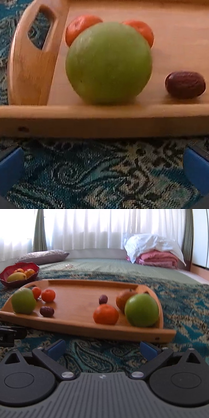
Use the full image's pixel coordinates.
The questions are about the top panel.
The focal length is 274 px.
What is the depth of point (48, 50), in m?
0.247
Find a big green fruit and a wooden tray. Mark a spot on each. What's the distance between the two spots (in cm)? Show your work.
Big green fruit: at (109, 64), depth ~ 16.9 cm
Wooden tray: at (180, 120), depth ~ 16.8 cm
Gap across the image ~ 5.8 cm
Depth gap = 16.9 - 16.8 = 0.1 cm
Total distance = sqrt(gap across the image**2 + depth gap**2) = sqrt(5.8**2 + 0.1**2) = 5.8 cm
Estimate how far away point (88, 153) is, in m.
0.172
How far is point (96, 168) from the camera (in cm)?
16.3
